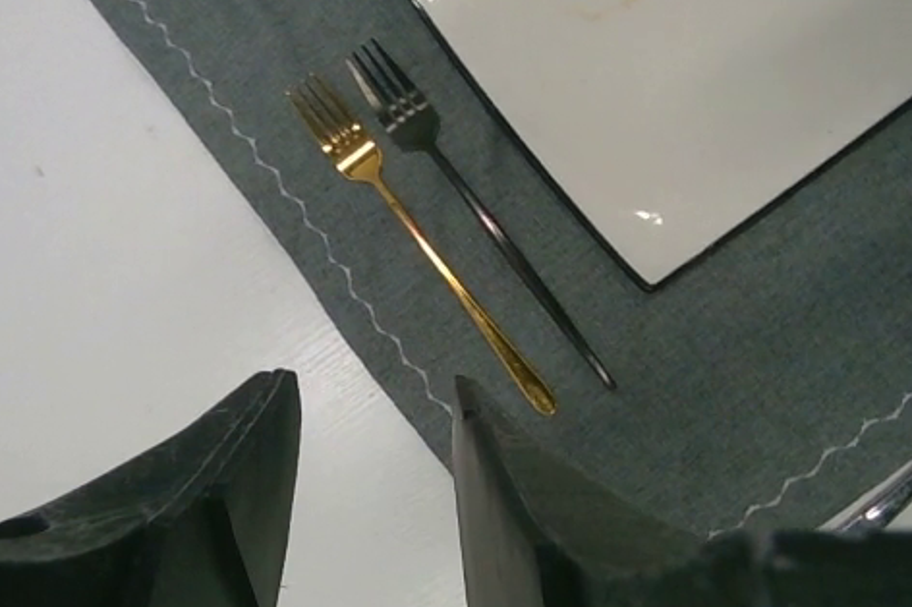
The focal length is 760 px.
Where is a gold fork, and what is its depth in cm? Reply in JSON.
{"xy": [344, 142], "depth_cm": 40.3}
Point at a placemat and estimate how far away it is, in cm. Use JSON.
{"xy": [822, 348], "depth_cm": 36.4}
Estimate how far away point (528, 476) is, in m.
0.092
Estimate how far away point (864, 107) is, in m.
0.355
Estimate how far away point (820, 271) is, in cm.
36.6
